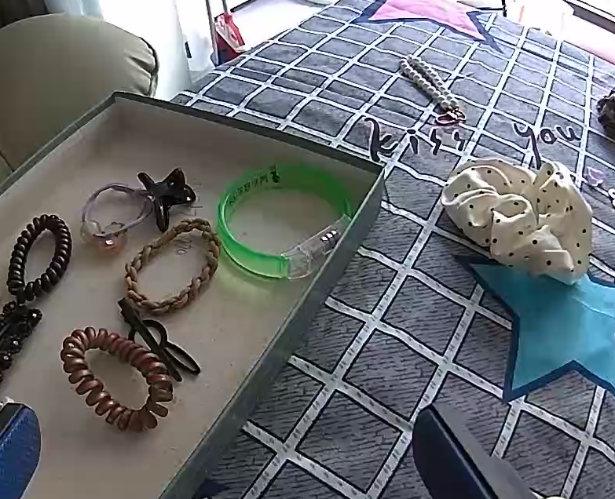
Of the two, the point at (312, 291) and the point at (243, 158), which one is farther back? the point at (243, 158)
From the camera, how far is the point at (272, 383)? 21.8 centimeters
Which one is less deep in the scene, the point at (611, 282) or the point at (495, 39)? the point at (611, 282)
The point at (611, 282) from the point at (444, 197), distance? 12.2 centimeters
